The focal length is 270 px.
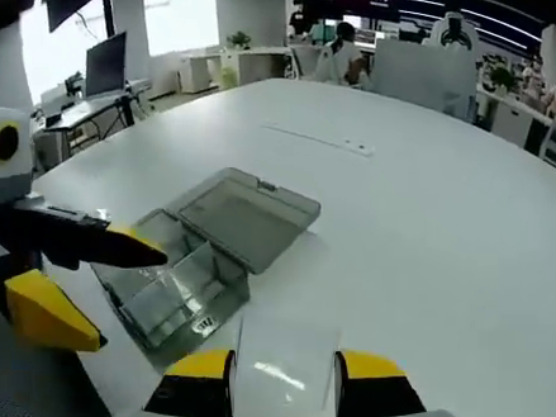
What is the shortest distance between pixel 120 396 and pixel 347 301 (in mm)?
247

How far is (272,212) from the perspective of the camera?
319 millimetres

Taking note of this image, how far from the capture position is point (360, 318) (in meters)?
0.24

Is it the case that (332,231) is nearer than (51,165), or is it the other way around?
(332,231)

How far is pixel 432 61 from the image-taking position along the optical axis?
34.88 inches

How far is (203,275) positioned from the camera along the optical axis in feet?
0.88

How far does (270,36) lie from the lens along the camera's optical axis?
17.071 ft

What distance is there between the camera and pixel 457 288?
0.26 metres

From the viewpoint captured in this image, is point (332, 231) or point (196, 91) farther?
point (196, 91)

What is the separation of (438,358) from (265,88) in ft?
3.69

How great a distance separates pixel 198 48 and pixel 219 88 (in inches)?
44.83

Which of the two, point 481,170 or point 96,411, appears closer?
point 96,411

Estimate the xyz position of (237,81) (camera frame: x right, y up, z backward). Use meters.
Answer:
(-0.613, 1.966, -3.768)

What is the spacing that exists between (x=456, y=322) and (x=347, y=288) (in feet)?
0.43

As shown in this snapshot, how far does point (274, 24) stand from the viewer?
511.6 centimetres

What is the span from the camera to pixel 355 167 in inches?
18.80

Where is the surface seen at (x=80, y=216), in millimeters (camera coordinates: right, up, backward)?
(-145, -2, -157)

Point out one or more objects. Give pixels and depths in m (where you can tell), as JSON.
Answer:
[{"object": "white table", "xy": [459, 241], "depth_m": 0.316}, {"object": "divider", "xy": [286, 361]}]
